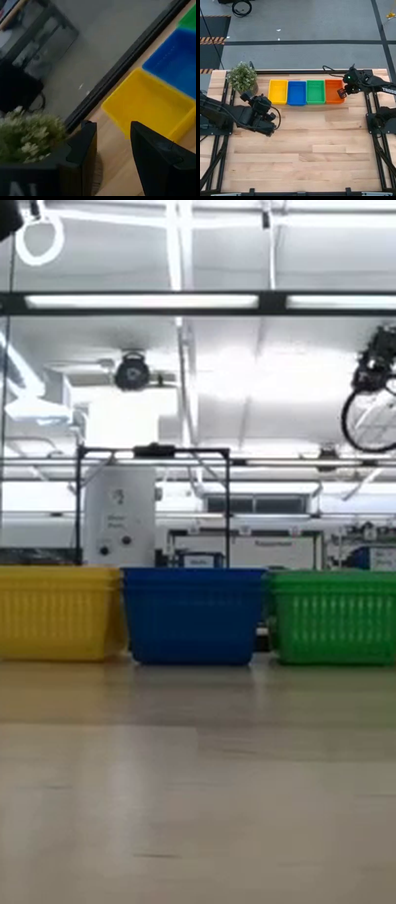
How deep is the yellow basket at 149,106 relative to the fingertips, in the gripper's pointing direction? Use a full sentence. The gripper's remaining advance to be level with the yellow basket at 149,106 is 0.261 meters.
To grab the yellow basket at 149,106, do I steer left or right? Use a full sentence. To line up with the yellow basket at 149,106, the gripper must shift right.
